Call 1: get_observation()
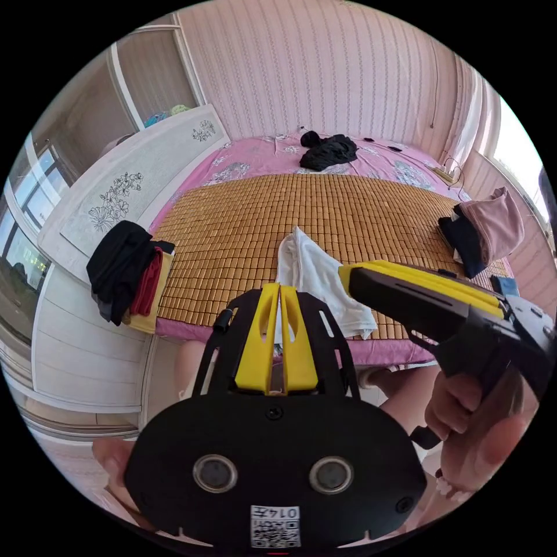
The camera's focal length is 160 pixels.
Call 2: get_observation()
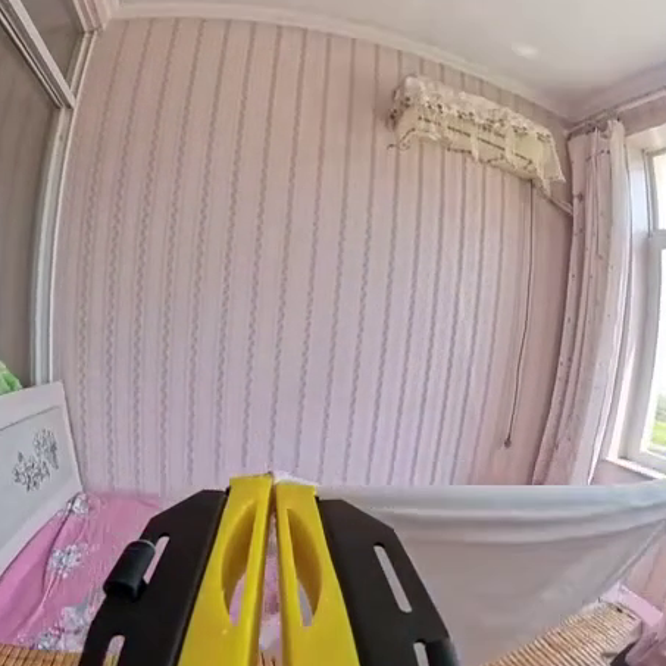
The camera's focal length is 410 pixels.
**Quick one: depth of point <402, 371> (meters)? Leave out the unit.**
1.936

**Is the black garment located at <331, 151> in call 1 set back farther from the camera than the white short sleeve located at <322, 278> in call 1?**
yes

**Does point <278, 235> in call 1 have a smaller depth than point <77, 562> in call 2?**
yes

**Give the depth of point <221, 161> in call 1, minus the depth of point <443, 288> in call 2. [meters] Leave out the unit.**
-0.980

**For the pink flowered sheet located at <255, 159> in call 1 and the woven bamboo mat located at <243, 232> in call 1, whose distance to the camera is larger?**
pink flowered sheet

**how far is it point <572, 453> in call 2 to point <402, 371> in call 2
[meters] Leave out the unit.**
1.031

